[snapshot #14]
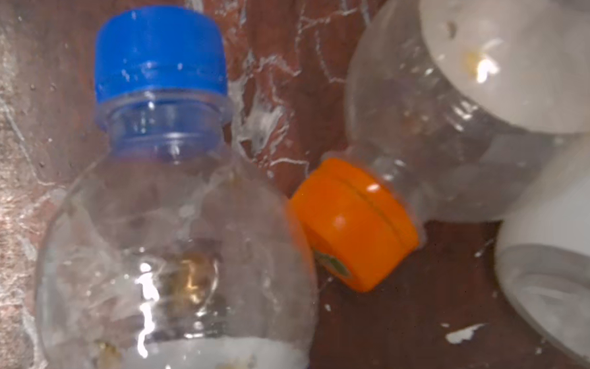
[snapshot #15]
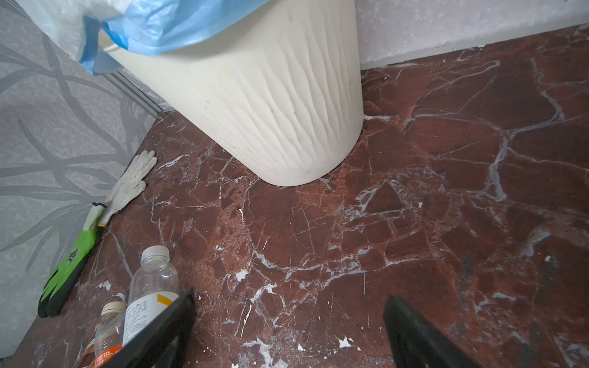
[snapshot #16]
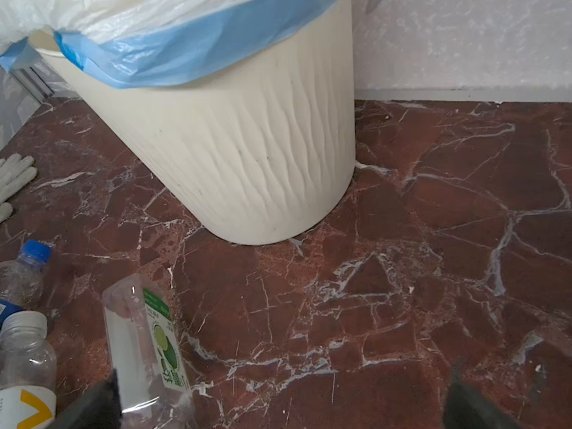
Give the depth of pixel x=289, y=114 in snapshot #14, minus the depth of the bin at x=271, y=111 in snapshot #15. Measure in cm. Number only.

-4.8

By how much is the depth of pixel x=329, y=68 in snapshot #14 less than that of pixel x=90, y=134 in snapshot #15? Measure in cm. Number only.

46.1

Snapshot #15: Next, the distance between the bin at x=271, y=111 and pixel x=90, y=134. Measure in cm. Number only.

71.0

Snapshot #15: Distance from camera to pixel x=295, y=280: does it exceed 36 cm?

No

